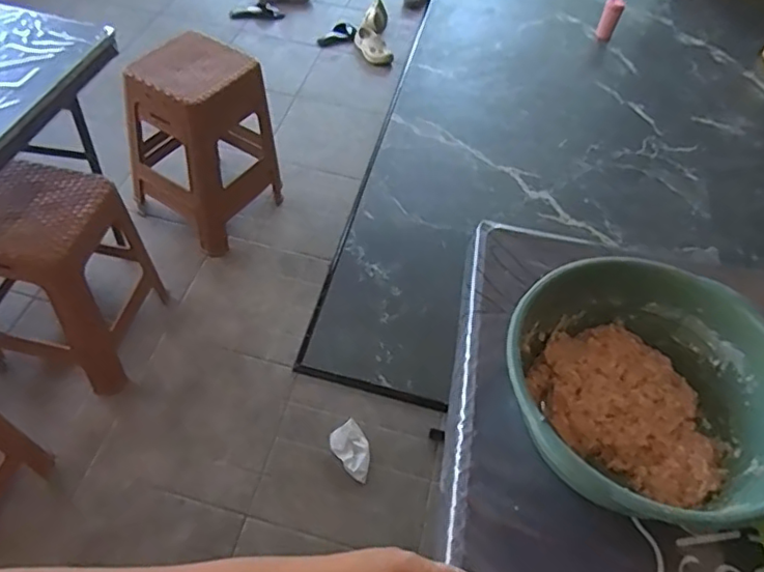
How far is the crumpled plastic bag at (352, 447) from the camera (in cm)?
149.5
